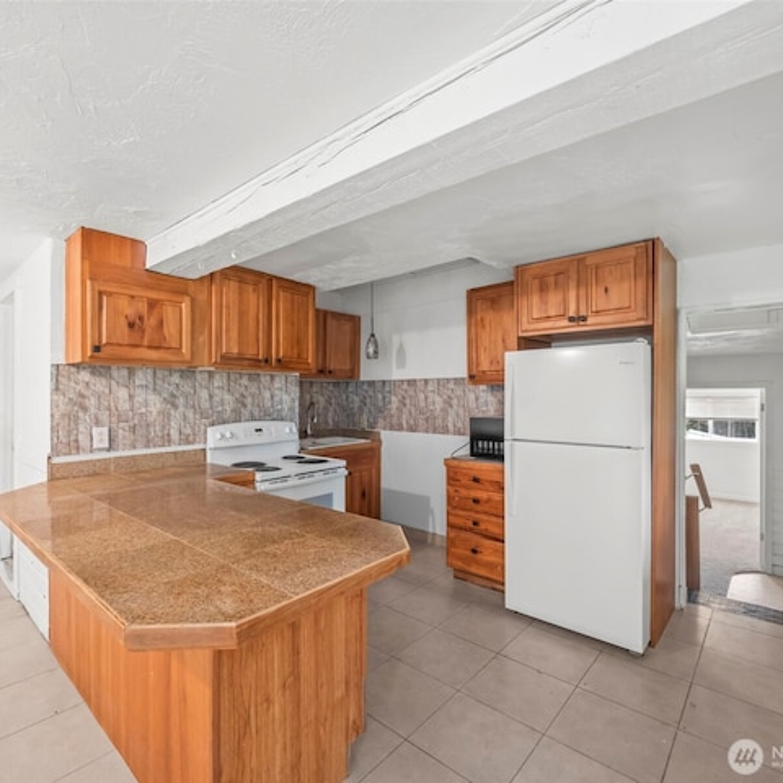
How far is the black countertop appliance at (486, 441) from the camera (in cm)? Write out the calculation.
Edge pixels: (486, 416), (486, 459)
Real size ≈ 34.6 cm
Size in the image = 459 − 416 = 43 px
Focal length ≈ 450 px
Depth = focal length × real size / size in the image = 450 × 34.6 / 43 = 362.1 cm
